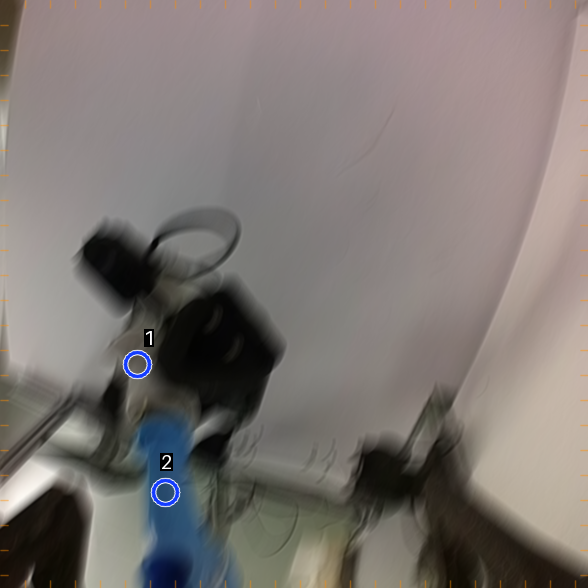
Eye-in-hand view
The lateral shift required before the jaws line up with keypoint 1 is 6.3 cm left.
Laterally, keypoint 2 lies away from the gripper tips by 3.3 cm left.
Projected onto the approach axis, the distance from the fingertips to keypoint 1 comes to 12.1 cm.
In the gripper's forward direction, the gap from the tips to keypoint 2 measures 3.4 cm.
